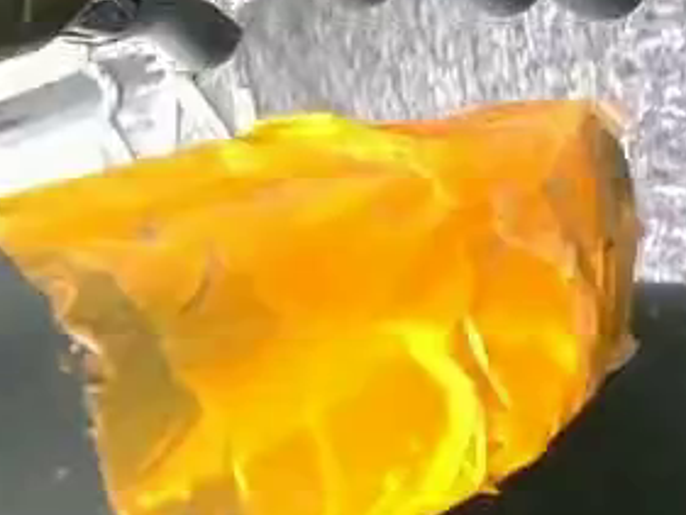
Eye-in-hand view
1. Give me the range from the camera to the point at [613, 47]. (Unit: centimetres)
About 60.1 centimetres.
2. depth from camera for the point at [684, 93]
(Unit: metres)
About 0.580 metres.
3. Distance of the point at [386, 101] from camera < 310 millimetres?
No.
